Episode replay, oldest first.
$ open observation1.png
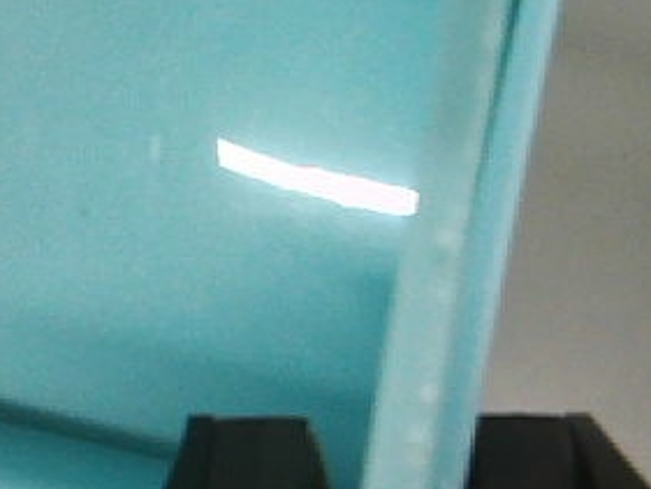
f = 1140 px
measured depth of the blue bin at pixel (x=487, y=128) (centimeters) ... 11.5
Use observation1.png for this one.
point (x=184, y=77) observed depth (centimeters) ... 23.7
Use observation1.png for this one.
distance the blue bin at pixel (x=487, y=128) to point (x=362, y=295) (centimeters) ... 14.1
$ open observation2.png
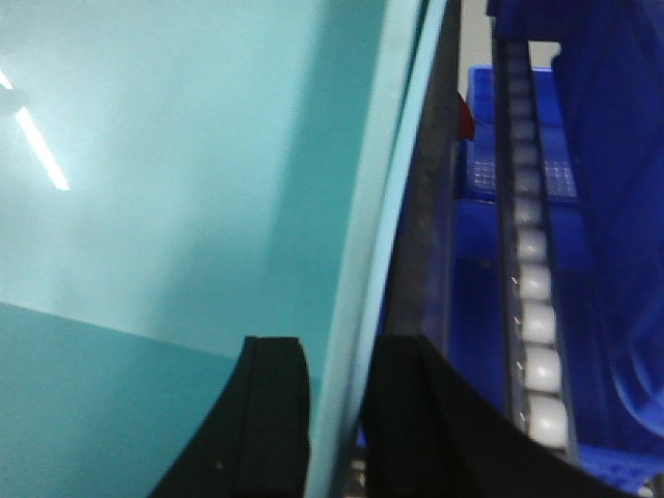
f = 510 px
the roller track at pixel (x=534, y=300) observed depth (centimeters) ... 39.3
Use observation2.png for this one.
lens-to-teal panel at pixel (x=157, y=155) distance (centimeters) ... 23.1
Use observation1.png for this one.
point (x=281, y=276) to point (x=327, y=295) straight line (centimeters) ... 1.2
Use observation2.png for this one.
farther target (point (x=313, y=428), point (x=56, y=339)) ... point (x=56, y=339)
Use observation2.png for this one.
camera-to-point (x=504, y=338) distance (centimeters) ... 38.0
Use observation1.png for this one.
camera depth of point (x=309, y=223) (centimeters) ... 24.8
